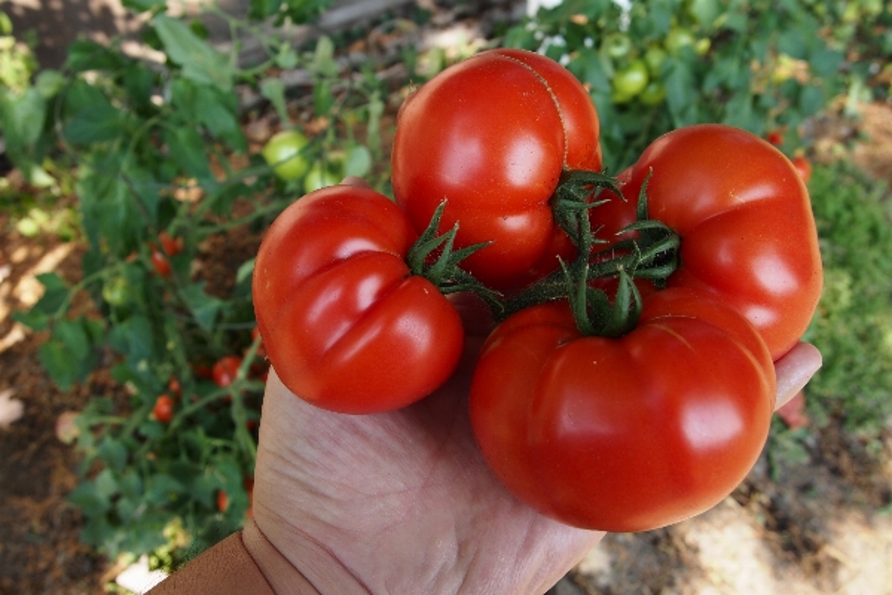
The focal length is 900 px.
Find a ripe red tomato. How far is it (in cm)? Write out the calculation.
Pixel: (625, 411)
Opposite edges: (473, 426), (773, 396)
Span in the image = √((773 − 473)² + (426 − 396)²) = 301 px
Physical span ≈ 7.4 cm
Depth = focal length × physical span / span in the image = 900 × 7.4 / 301 = 22.1 cm
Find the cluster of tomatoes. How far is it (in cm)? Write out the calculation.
Pixel: (583, 268)
Opposite edges: (271, 228), (793, 344)
Span in the image = √((793 − 271)² + (344 − 228)²) = 535 px
Physical span ≈ 14.7 cm
Depth = focal length × physical span / span in the image = 900 × 14.7 / 535 = 24.7 cm
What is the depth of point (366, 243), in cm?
24.6
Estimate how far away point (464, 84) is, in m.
0.255
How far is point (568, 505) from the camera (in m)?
0.228
